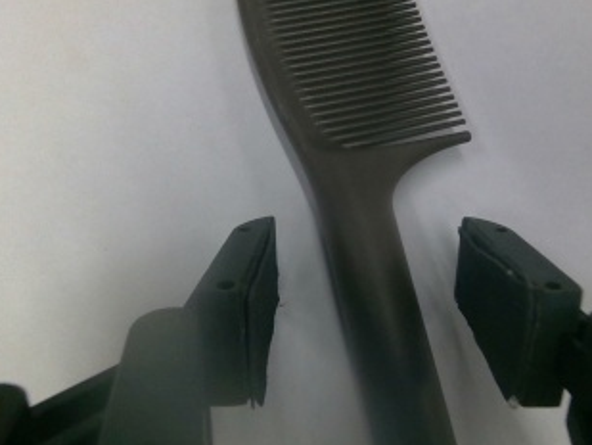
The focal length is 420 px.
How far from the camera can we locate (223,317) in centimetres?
6.8

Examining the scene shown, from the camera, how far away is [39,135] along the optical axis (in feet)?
0.440

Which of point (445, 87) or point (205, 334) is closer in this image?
point (205, 334)

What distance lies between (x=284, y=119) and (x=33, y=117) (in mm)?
80

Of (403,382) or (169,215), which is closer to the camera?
(403,382)

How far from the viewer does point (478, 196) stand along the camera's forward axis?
11.3cm

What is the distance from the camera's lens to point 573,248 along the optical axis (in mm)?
107

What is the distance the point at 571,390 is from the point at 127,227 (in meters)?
0.114

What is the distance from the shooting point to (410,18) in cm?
12.3

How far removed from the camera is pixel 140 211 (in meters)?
0.125

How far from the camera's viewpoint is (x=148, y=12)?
13.7 centimetres

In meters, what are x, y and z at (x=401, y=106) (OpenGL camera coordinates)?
(0.030, 0.033, -0.116)

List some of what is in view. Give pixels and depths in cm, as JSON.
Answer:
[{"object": "dark grey plastic comb", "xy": [361, 175], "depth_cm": 11.1}]

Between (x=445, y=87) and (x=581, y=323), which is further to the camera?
(x=445, y=87)

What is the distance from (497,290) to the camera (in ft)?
0.245

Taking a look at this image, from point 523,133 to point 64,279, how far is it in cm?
13.8

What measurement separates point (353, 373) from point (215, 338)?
2.06 inches

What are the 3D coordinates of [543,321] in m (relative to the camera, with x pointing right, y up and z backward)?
(0.040, -0.016, -0.064)
